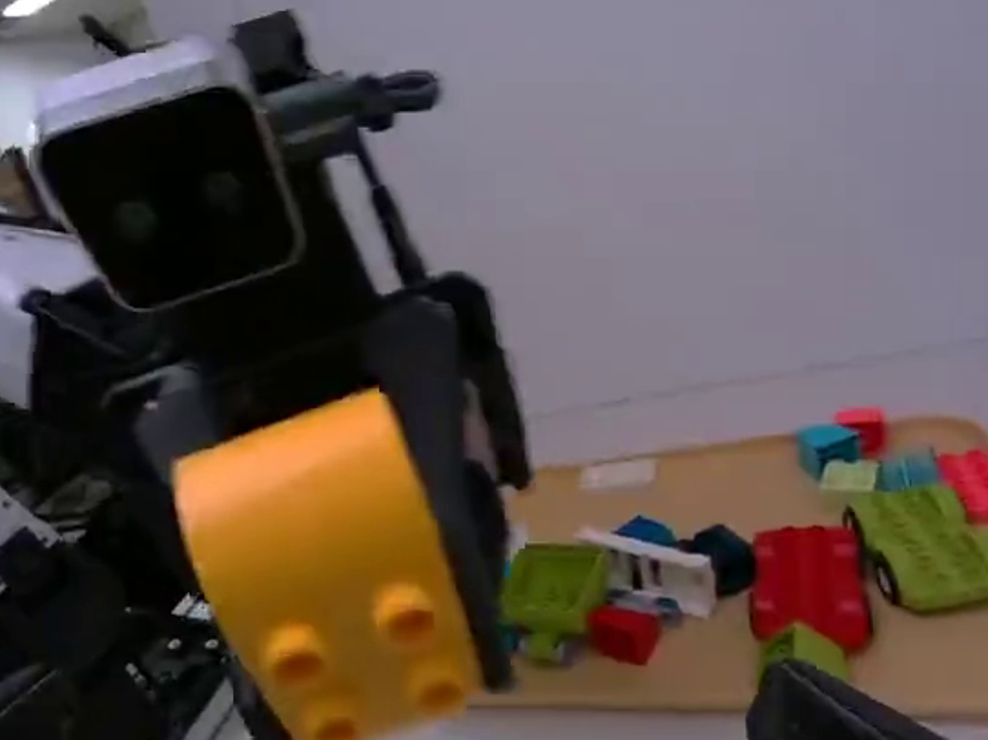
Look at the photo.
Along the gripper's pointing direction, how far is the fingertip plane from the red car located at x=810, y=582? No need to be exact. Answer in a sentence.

The axial distance from the jaws to the red car located at x=810, y=582 is 27 centimetres.

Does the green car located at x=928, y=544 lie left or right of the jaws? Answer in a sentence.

Compared with the jaws, the green car located at x=928, y=544 is off to the right.

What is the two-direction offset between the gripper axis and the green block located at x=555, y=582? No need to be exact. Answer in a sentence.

The sideways and vertical offset from the gripper's axis to the green block located at x=555, y=582 is 10 centimetres to the right and 23 centimetres down.

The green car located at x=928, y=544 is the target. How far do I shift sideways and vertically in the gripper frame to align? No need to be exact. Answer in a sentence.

Aligning the claw with the green car located at x=928, y=544 in the end effector's frame takes 30 centimetres to the right and 16 centimetres down.

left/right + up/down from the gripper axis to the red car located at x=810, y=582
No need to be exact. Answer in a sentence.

To line the gripper up with the red car located at x=810, y=582 in its own frame, it should move 23 centimetres to the right and 18 centimetres down.

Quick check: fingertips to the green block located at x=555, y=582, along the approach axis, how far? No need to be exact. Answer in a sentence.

Counting only the direction the gripper points, the green block located at x=555, y=582 is ahead of the jaw tips by 33 centimetres.

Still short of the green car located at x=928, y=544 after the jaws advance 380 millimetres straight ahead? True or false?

false

